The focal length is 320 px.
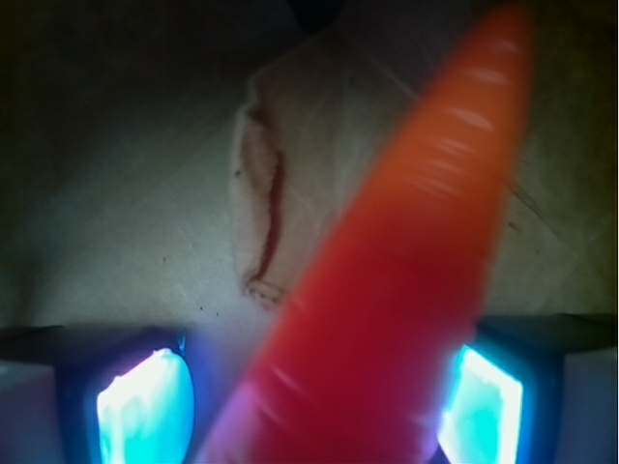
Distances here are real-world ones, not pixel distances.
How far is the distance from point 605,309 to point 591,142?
37mm

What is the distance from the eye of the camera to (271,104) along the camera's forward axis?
0.211ft

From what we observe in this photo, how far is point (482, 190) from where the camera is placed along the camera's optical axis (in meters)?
0.066

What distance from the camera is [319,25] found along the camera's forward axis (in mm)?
65

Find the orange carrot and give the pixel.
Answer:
(406, 289)

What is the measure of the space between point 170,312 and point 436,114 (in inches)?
2.72

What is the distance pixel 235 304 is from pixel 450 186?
5.1 cm

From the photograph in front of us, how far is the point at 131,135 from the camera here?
0.064 metres

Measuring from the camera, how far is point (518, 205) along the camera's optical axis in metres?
0.066

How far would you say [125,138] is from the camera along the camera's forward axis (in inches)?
2.50

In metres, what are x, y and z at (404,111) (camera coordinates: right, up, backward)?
(0.023, 0.026, -0.066)

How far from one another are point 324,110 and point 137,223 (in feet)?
0.145

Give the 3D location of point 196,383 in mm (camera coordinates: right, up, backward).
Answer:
(-21, -32, -68)

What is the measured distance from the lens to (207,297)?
64 millimetres

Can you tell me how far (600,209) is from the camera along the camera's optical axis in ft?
0.206
